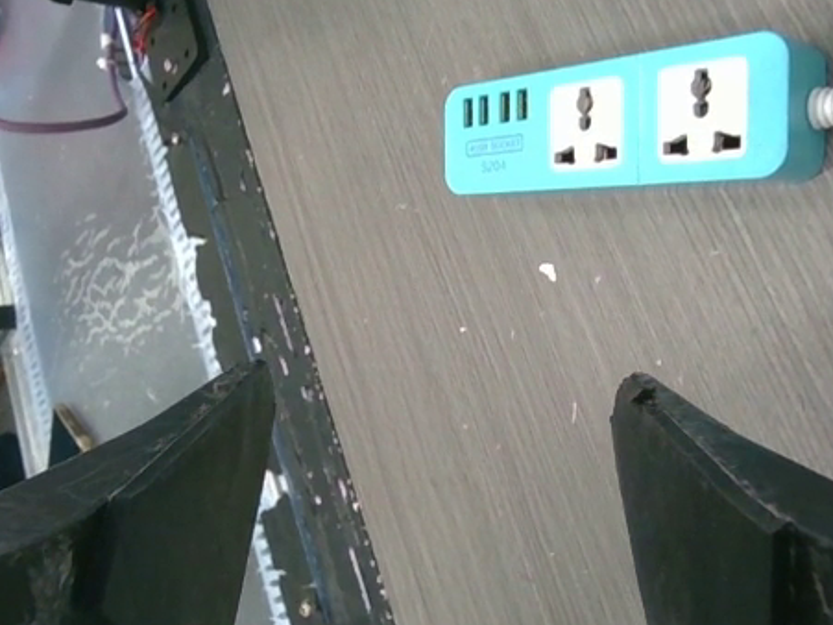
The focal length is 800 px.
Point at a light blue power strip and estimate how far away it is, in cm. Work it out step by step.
Position in the image: (686, 115)
Edge pixels: (633, 57), (639, 184)
Size in the image = √((639 - 633)² + (184 - 57)²) = 127 px
Actual size ≈ 4.7 cm
Depth = focal length · actual size / size in the image = 800 · 4.7 / 127 = 29.6 cm
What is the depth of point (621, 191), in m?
0.339
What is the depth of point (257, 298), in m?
0.542
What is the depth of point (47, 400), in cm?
83.9
